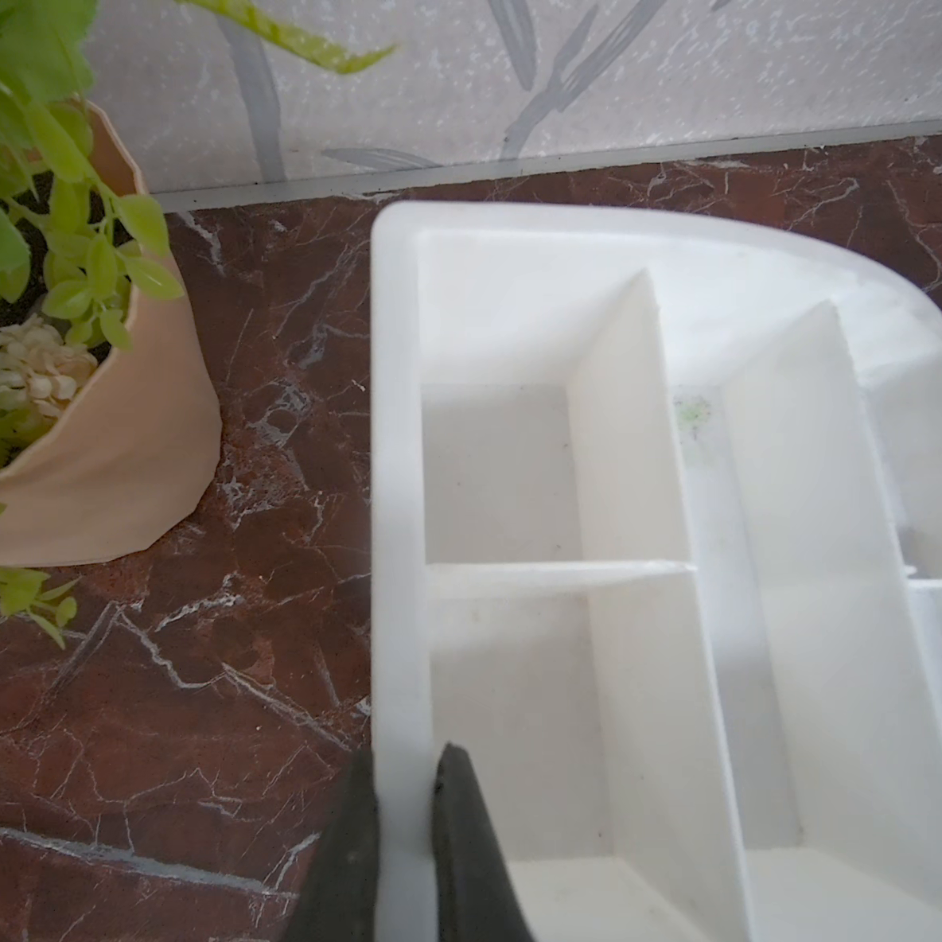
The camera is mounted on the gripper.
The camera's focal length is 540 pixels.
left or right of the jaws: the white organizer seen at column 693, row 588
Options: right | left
right
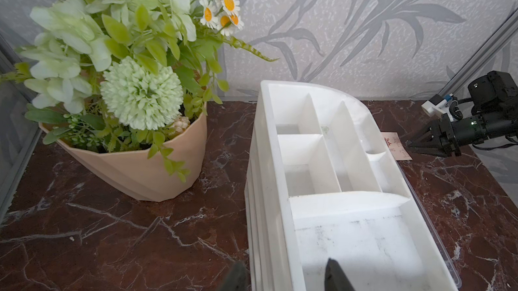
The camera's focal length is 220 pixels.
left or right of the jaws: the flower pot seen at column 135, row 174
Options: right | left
left
